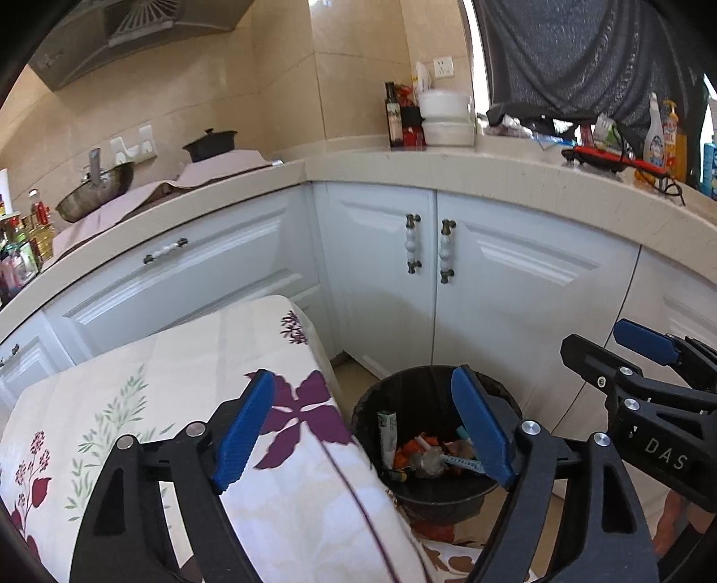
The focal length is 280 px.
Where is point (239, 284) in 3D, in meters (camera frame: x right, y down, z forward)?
(-0.320, -0.044, 0.665)

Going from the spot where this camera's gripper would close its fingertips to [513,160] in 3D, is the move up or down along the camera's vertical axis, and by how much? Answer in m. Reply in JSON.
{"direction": "up", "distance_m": 0.212}

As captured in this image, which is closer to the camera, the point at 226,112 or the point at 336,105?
the point at 336,105

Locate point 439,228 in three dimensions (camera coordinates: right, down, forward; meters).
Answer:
(0.135, -0.127, 0.456)

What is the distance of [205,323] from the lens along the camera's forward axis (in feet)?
1.200

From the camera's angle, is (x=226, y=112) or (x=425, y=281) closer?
(x=425, y=281)

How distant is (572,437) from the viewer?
373mm

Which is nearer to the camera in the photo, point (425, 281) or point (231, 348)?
point (231, 348)

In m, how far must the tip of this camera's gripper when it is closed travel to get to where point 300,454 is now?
0.115

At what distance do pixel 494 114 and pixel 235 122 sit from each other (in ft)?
3.313

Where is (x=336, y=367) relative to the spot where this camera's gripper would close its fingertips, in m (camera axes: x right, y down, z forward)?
(-0.100, 0.225, 0.915)

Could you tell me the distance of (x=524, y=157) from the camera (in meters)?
0.664

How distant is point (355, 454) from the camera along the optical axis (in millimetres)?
187

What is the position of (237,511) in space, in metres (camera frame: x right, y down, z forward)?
(-0.093, 0.156, 0.144)

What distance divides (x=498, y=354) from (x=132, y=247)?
0.796m

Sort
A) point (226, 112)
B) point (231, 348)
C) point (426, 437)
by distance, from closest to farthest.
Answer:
point (231, 348) → point (426, 437) → point (226, 112)

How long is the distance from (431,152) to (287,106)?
2.421 ft

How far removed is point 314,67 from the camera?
1.971ft

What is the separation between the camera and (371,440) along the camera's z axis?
43.3 cm

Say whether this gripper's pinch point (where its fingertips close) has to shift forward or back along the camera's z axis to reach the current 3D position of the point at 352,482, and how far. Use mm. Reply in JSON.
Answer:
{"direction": "forward", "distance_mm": 36}

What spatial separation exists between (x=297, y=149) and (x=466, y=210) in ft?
2.407

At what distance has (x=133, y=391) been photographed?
0.248 meters

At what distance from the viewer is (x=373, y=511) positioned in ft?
0.478

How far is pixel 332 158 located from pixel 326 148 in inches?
9.67

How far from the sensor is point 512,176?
0.943 feet

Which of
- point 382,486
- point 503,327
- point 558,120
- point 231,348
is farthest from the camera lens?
point 558,120

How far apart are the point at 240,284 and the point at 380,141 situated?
2.159ft
